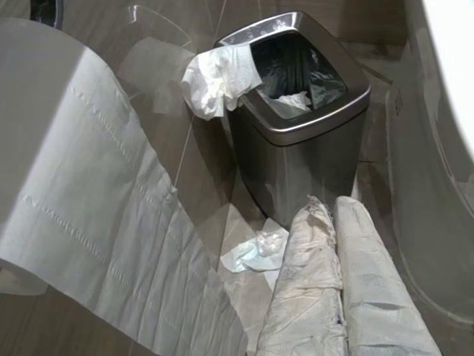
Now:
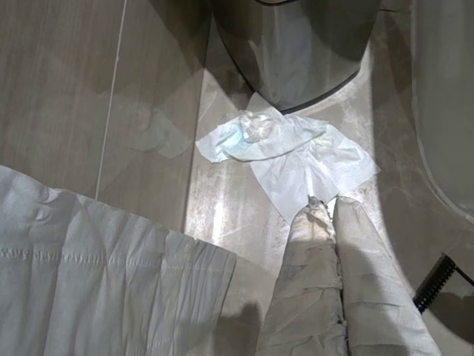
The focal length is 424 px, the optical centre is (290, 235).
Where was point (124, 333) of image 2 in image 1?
[182, 314]
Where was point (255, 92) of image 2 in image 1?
[269, 218]
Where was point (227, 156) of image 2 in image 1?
[245, 267]
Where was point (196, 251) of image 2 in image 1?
[224, 301]
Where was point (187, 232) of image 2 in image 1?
hidden
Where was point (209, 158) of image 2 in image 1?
[230, 269]
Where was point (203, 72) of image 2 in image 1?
[229, 206]
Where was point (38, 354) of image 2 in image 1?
[151, 276]
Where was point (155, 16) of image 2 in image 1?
[201, 159]
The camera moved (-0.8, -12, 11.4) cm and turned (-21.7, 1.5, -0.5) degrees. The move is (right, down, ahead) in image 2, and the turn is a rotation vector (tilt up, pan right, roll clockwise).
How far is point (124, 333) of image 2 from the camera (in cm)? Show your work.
In image 1: (182, 314)
Lens distortion: small
Corrected for the turn = (182, 314) rotated by (21.7, -1.5, 0.5) degrees = (170, 150)
Disparity in y = 150 − 333 = -183 px
Pixels from centre = 150 − 235 = -85 px
Depth = (focal length × move down − pixels from centre × move ahead) ÷ disparity = (424 × (-12) − (-85) × 11.4) ÷ (-183) = (-5088 − (-969)) ÷ (-183) = -4119 ÷ (-183) = 22.5 cm
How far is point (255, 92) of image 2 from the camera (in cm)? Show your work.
In image 1: (269, 218)
Lens distortion: small
Corrected for the turn = (269, 218) rotated by (21.7, -1.5, 0.5) degrees = (256, 46)
Disparity in y = 46 − 92 = -46 px
Pixels from centre = 46 − 235 = -189 px
Depth = (focal length × move down − pixels from centre × move ahead) ÷ disparity = (424 × (-12) − (-189) × 11.4) ÷ (-46) = (-5088 − (-2154.6)) ÷ (-46) = -2933.4 ÷ (-46) = 63.8 cm
